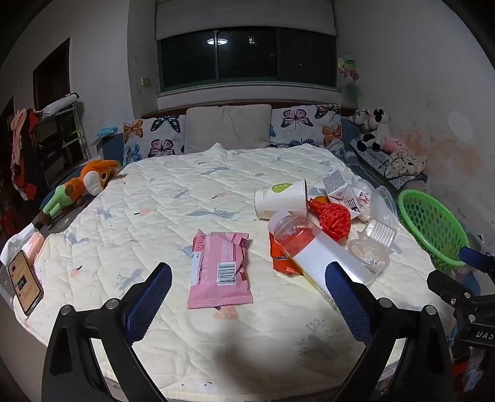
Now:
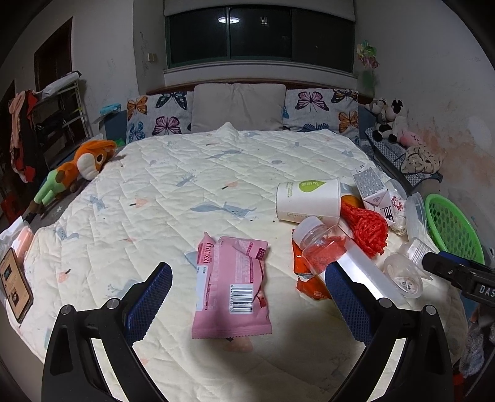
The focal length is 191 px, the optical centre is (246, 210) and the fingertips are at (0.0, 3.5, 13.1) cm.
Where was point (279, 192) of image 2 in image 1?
[257, 195]
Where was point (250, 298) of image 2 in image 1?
[233, 271]
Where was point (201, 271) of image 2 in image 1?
[195, 256]
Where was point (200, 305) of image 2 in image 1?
[194, 281]
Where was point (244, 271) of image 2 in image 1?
[229, 252]
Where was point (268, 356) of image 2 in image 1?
[250, 322]
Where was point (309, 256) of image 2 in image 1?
[283, 243]
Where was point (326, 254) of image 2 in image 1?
[298, 241]
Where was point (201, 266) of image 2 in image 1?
[195, 252]
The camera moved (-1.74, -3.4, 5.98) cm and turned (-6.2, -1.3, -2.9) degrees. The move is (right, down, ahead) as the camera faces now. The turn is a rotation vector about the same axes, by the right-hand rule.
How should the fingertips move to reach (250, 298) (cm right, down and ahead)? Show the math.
In image 1: (233, 271)
Lens distortion: too large to triangulate
Depth: about 16.6 cm
Right of the camera: about 0.3 cm
Down from the camera: about 8.2 cm
From the fingertips = (right, down, depth) - fingertips = (0.3, 8.2, 16.6) - (0.0, 3.5, 13.1) = (0.3, 4.7, 3.5) cm
Between the fingers? no
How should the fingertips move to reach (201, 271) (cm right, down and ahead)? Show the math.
In image 1: (195, 256)
Lens distortion: small
Without the rotation = (195, 256) rotated by (6.2, 1.3, 2.9) degrees = (199, 232)
Shift in y = 232 - 271 = -39 px
Pixels from centre = 232 - 210 = 22 px
Depth = (focal length * move down - pixels from centre * move ahead) / shift = (191 * (-3.4) - 22 * 5.98) / (-39) = (-649.4 - 131.56) / (-39) = -780.96 / (-39) = 20.0 cm
Right of the camera: about -5.0 cm
Down from the camera: about 6.8 cm
From the fingertips = (right, down, depth) - fingertips = (-5.0, 6.8, 20.0) - (0.0, 3.5, 13.1) = (-5.0, 3.3, 6.9) cm
Between the fingers? no
